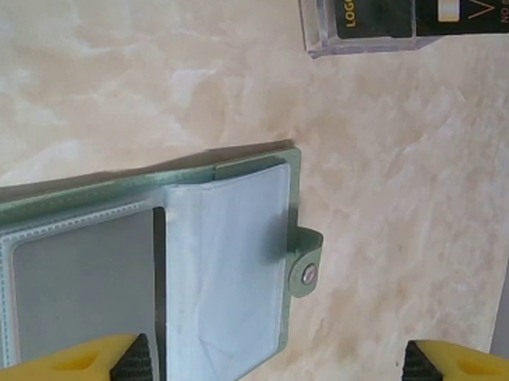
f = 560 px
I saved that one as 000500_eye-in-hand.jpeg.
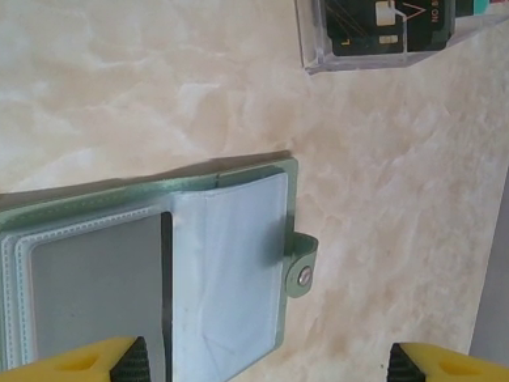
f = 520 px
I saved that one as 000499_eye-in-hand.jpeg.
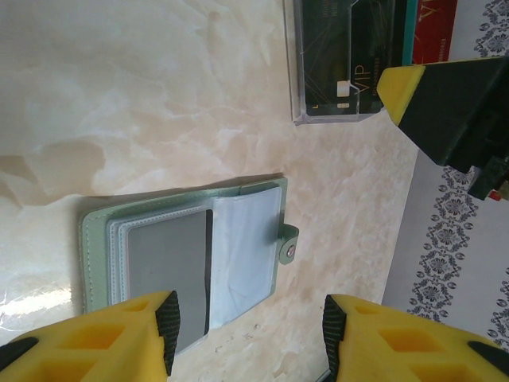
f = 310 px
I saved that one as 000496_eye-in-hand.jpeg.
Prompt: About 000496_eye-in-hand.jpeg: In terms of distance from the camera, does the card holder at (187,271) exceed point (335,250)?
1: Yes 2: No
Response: 2

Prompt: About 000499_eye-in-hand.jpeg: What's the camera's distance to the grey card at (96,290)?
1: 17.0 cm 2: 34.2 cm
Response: 1

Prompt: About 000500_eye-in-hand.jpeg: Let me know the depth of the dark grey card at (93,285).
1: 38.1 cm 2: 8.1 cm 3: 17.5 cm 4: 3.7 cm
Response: 3

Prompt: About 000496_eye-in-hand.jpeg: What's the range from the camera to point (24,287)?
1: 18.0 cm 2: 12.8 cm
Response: 2

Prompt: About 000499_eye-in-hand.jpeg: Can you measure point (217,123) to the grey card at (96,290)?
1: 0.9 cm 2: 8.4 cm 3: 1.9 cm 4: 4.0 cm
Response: 2

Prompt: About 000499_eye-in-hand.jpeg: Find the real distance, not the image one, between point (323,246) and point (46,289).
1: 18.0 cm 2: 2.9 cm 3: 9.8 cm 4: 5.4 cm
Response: 1

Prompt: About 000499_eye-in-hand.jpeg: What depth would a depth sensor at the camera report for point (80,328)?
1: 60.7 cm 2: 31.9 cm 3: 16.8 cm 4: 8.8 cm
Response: 3

